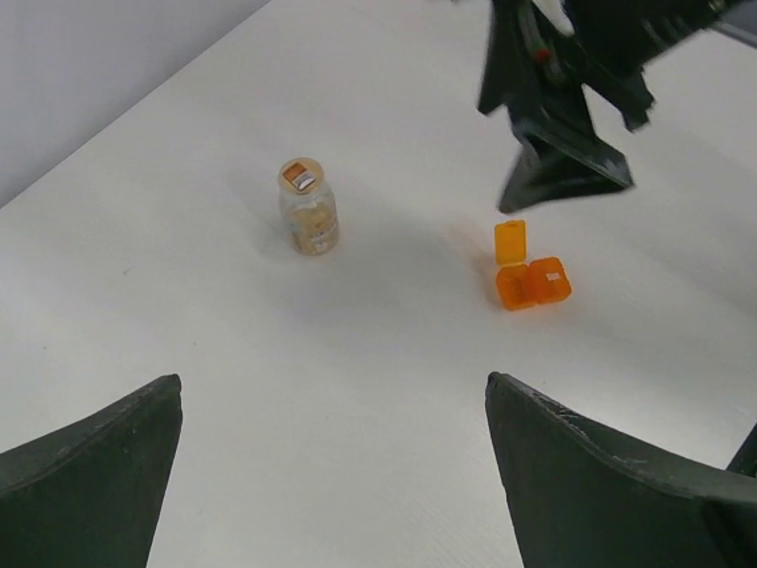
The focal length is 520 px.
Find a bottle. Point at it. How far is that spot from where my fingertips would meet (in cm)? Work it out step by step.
Where the fingertips would meet: pixel (333, 386), depth: about 14.9 cm
Bottle: pixel (307, 200), depth: about 45.0 cm
Ahead = object depth - fingertip depth = 45.0 - 14.9 = 30.1 cm
Right of the fingertips: about -2.7 cm
Down from the fingertips: about -12.4 cm
Distance = sqrt(ahead^2 + right^2 + down^2) = sqrt(30.1^2 + (-2.7)^2 + (-12.4)^2) = 32.7 cm
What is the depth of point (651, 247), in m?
0.495
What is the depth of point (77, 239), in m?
0.549
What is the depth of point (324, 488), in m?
0.432
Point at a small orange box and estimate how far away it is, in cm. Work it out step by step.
Position in the image: (551, 287)
Edge pixels: (538, 260), (556, 302)
Apparent size = sqrt((556 - 538)^2 + (302 - 260)^2) = 46 px
True size: about 4.1 cm
Distance = focal length * true size / apparent size = 520 * 4.1 / 46 = 46.3 cm
